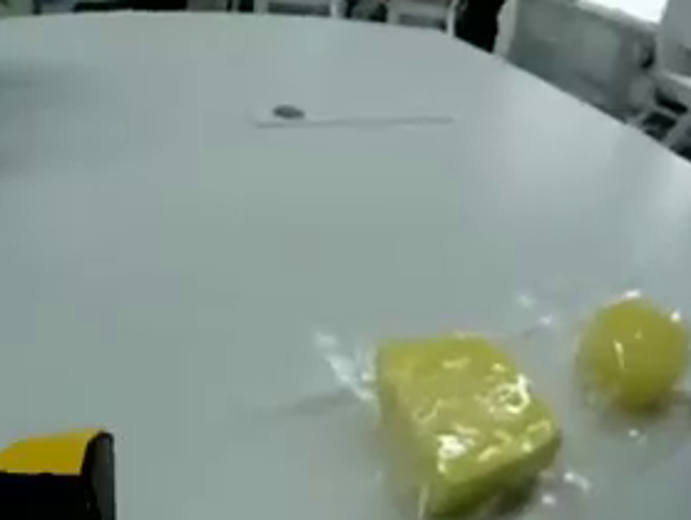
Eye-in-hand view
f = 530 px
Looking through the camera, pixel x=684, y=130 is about 188.4 centimetres away.
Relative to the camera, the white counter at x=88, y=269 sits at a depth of 32.7 centimetres.
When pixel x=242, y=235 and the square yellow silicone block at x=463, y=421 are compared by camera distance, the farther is pixel x=242, y=235.
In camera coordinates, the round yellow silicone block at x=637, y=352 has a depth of 29.5 centimetres.
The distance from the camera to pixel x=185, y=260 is 35.8 centimetres.
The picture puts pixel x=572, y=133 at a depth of 77.0 centimetres.
